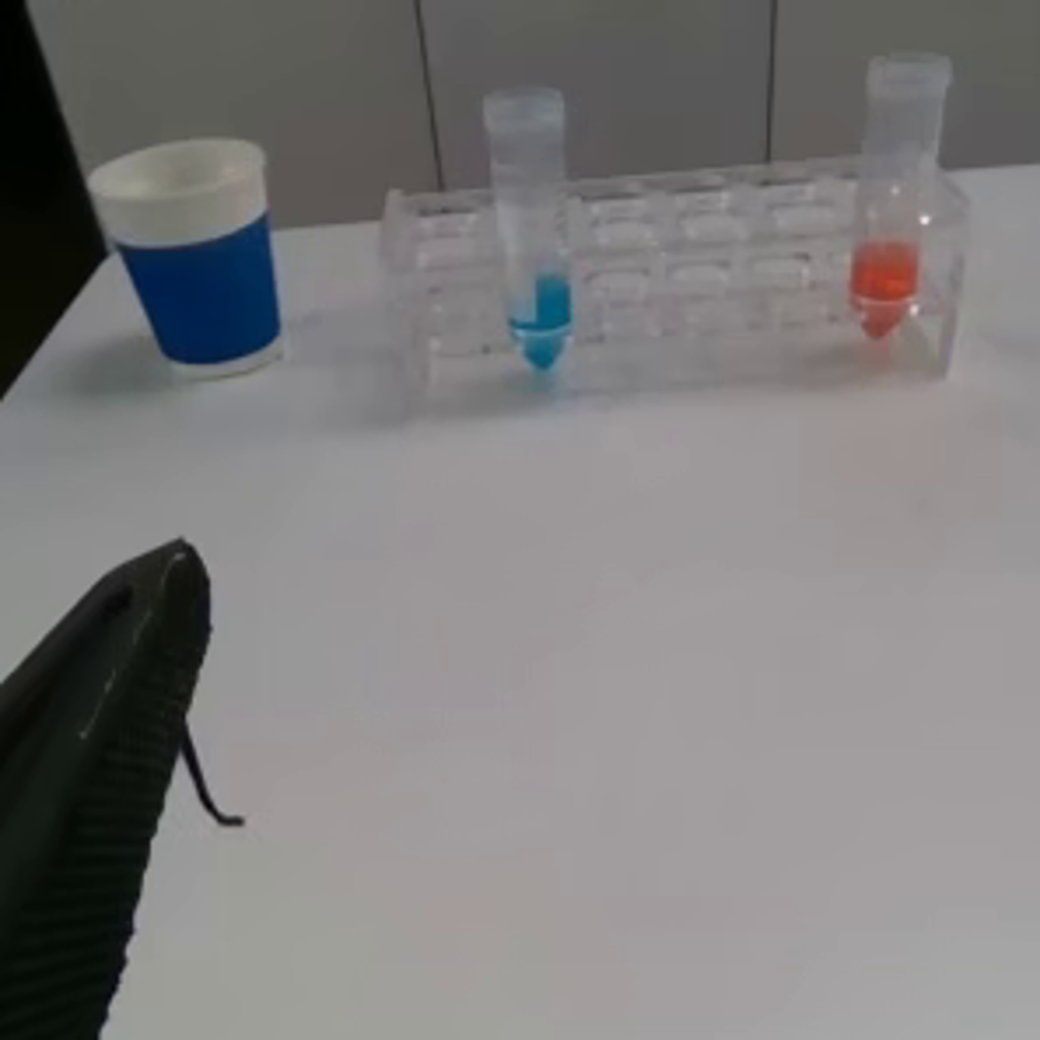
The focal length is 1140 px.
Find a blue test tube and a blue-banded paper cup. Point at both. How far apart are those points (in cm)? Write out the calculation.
Blue test tube: pixel (527, 117), depth ≈ 43.6 cm
Blue-banded paper cup: pixel (176, 190), depth ≈ 52.9 cm
Offset in the image plane ≈ 16.5 cm
Depth offset = 52.9 - 43.6 = 9.3 cm
Total distance = sqrt(offset in the image plane^2 + depth offset^2) = sqrt(16.5^2 + 9.3^2) = 18.9 cm
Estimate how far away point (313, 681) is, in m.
0.37
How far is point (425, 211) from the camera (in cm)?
50.7
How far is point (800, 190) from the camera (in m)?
0.50
